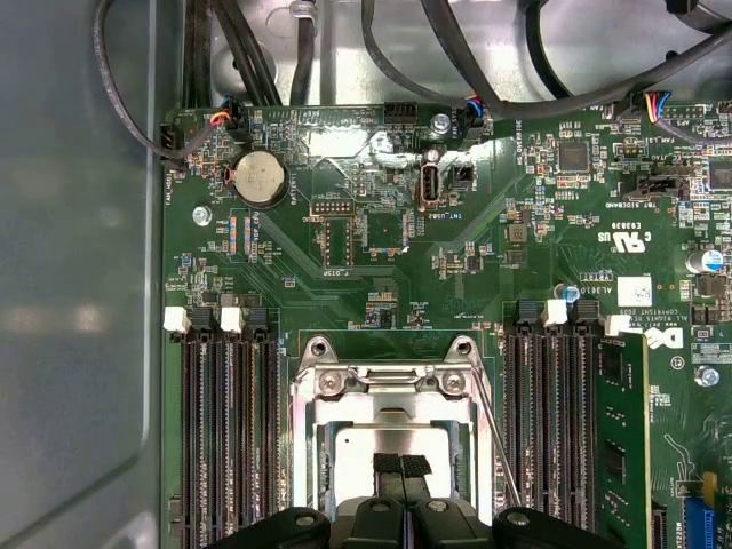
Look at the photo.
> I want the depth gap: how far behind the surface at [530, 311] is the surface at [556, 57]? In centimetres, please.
The extra depth of the surface at [556, 57] over the surface at [530, 311] is 3.4 cm.
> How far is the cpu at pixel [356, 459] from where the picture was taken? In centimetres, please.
As far as I can tell, the cpu at pixel [356, 459] is 16.5 cm from the camera.
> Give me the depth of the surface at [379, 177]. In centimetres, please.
The depth of the surface at [379, 177] is 17.8 cm.
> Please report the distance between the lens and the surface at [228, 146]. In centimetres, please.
In this image, the depth of the surface at [228, 146] is roughly 18.0 cm.
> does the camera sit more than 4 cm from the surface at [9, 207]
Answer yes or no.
Yes.
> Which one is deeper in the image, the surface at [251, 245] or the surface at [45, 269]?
In this photo, of the surface at [45, 269] and the surface at [251, 245], the more distant one is the surface at [251, 245].
